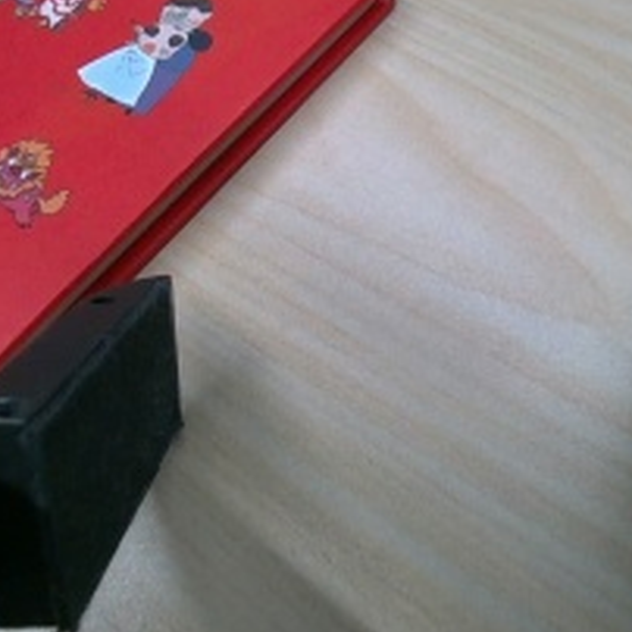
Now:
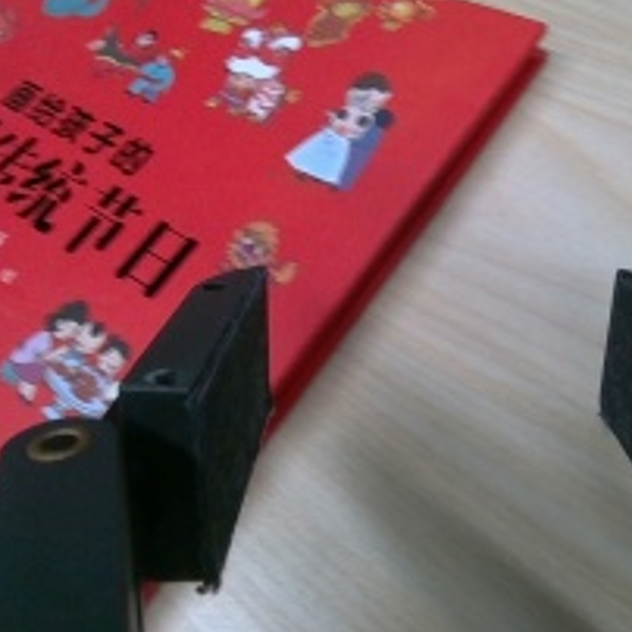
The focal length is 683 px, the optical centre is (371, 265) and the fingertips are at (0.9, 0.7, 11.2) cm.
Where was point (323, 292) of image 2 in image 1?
[100, 229]
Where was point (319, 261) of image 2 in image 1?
[98, 192]
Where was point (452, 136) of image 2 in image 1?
[276, 69]
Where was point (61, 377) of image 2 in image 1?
out of view
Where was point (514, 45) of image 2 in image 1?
out of view
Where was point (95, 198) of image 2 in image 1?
out of view
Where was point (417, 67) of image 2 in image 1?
out of view
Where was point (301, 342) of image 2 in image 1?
[64, 287]
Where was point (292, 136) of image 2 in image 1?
[88, 47]
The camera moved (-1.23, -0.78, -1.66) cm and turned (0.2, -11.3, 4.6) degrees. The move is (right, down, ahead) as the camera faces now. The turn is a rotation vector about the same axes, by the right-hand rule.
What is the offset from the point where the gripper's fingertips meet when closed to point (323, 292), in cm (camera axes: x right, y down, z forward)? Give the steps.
In image 1: (100, 229)
Lens distortion: small
Without the rotation = (100, 229) rotated by (-0.2, 11.3, -4.6) degrees = (244, 249)
Parallax in x = 244 - 323 = -79 px
Pixels from centre = 244 - 371 = -127 px
Depth = (focal length * move right - pixels from centre * move ahead) / parallax = (683 * (-1.23) - (-127) * (-1.66)) / (-79) = (-840.09 - 210.82) / (-79) = -1050.91 / (-79) = 13.3 cm
Right of the camera = (x - centre x) * depth / focal length = (323 - 371) * 13.3 / 683 = -0.9 cm
Down from the camera = (y - centre y) * depth / focal length = (292 - 265) * 13.3 / 683 = 0.5 cm
From the fingertips = (right, down, depth) - fingertips = (-0.9, 0.5, 13.3) - (0.9, 0.7, 11.2) = (-1.8, -0.2, 2.1) cm
Would closing now pinch that exact spot? no
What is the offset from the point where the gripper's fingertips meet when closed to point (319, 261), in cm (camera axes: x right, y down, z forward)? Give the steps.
In image 1: (98, 192)
Lens distortion: small
Without the rotation = (98, 192) rotated by (-0.2, 11.3, -4.6) degrees = (240, 214)
Parallax in x = 240 - 319 = -79 px
Pixels from centre = 240 - 371 = -131 px
Depth = (focal length * move right - pixels from centre * move ahead) / parallax = (683 * (-1.23) - (-131) * (-1.66)) / (-79) = (-840.09 - 217.46) / (-79) = -1057.55 / (-79) = 13.4 cm
Right of the camera = (x - centre x) * depth / focal length = (319 - 371) * 13.4 / 683 = -1.0 cm
Down from the camera = (y - centre y) * depth / focal length = (261 - 265) * 13.4 / 683 = -0.1 cm
From the fingertips = (right, down, depth) - fingertips = (-1.0, -0.1, 13.4) - (0.9, 0.7, 11.2) = (-1.9, -0.8, 2.2) cm
Would closing now pinch that exact spot? no
